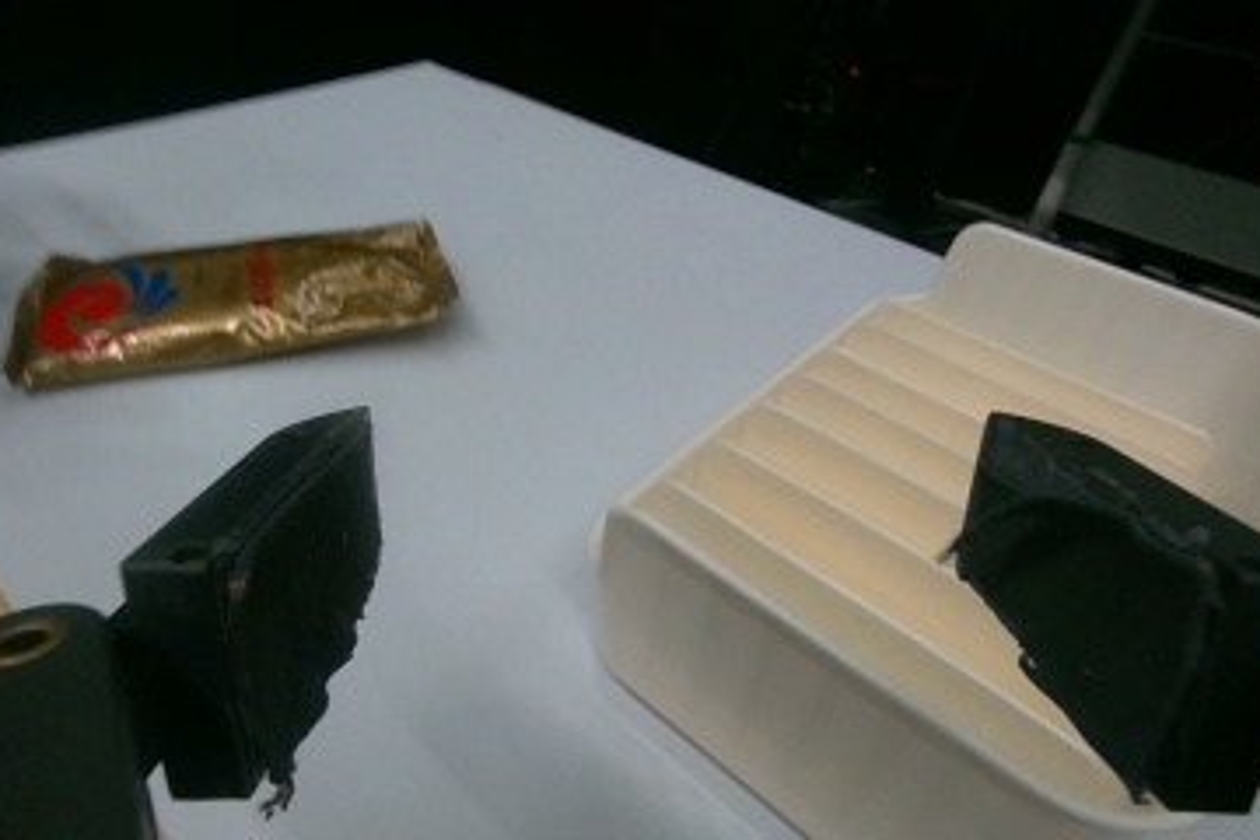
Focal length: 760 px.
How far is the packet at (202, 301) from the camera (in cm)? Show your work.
Actual size ≈ 19.2 cm
Endpoints: (16, 326), (446, 269)
Apparent size = √((446 − 16)² + (326 − 269)²) = 434 px
Depth = focal length × actual size ÷ apparent size = 760 × 19.2 ÷ 434 = 33.6 cm
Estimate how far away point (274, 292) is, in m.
0.356
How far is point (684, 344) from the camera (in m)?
0.393
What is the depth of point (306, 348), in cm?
36.8
